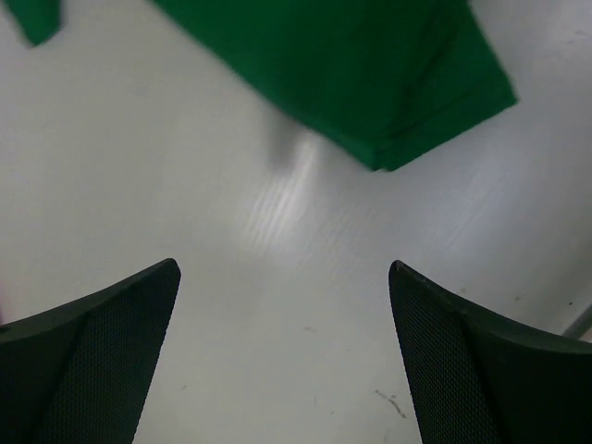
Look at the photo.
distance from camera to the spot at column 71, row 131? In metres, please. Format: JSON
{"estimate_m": 0.267}
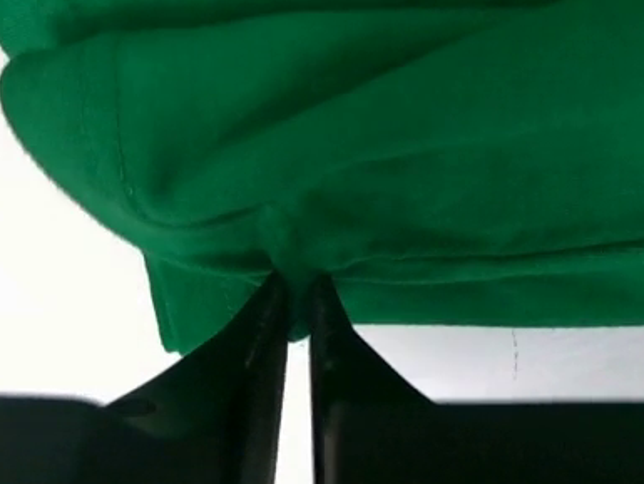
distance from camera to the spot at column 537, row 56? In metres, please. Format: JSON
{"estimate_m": 0.101}
